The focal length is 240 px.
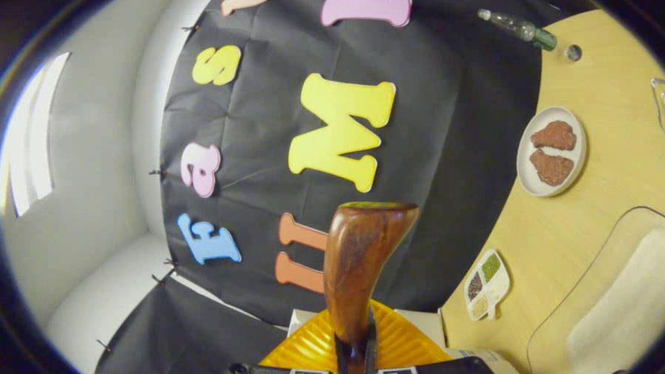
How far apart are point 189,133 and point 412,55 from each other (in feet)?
3.00

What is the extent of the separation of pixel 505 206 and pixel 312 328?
643 millimetres

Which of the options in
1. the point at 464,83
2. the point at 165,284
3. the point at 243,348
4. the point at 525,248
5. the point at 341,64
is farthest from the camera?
the point at 165,284

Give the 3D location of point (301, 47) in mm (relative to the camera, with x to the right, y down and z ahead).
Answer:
(-115, -538, 667)

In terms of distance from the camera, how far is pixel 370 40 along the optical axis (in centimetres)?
59.2

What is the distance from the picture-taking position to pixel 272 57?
0.71 metres

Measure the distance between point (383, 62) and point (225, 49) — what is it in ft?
2.10

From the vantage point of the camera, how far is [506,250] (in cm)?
44.6

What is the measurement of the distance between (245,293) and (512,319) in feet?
3.35

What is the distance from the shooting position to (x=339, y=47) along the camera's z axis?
2.074 feet

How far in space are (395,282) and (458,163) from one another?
0.49 meters

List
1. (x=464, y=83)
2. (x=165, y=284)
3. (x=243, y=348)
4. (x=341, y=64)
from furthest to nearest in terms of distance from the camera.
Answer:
(x=165, y=284)
(x=243, y=348)
(x=341, y=64)
(x=464, y=83)

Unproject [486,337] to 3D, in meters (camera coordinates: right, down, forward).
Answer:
(0.343, 0.375, 0.340)

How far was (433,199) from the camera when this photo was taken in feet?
2.11

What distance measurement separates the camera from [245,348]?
72.8 centimetres

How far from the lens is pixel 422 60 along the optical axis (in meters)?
0.56

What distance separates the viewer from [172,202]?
983 millimetres

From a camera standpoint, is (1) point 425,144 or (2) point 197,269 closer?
(1) point 425,144

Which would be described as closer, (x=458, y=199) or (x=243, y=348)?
(x=458, y=199)

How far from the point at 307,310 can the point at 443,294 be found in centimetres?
54.6

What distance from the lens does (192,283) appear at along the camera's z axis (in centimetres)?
99.4

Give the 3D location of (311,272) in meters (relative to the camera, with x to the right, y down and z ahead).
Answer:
(-0.084, 0.365, 0.844)

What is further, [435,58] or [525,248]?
[435,58]
